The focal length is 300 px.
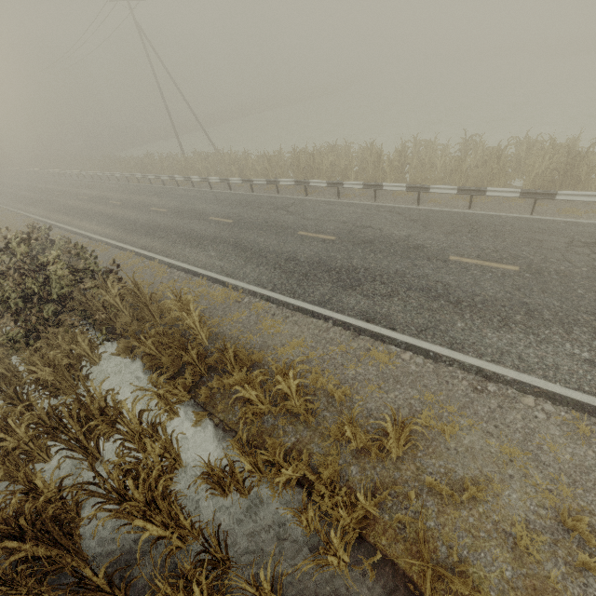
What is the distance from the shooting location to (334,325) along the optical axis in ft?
26.7

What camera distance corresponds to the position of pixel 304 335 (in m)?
8.00

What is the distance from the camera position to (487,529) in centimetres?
436

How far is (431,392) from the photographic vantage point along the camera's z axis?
6.16m

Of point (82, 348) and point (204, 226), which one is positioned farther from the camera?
point (204, 226)

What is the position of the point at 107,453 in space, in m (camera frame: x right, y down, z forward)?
(-4.37, 3.56, 6.84)

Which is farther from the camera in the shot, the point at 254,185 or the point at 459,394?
the point at 254,185

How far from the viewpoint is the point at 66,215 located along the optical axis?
845 inches

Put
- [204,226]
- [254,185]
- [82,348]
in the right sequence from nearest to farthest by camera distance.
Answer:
1. [82,348]
2. [204,226]
3. [254,185]

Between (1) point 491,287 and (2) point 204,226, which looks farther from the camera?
(2) point 204,226

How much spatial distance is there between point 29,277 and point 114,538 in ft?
23.8

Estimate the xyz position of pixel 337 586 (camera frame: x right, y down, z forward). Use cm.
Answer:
(58, 424, 438)

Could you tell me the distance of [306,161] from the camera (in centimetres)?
1708

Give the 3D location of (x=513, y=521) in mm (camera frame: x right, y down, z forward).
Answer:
(3162, 3285, 4371)

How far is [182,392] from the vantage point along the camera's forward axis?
721cm

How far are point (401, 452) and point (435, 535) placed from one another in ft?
3.83

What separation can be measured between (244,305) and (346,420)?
569cm

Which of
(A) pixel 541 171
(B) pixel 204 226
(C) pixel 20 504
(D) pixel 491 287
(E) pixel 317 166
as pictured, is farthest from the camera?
(E) pixel 317 166

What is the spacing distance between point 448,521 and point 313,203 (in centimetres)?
1321

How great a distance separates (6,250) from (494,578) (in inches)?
504
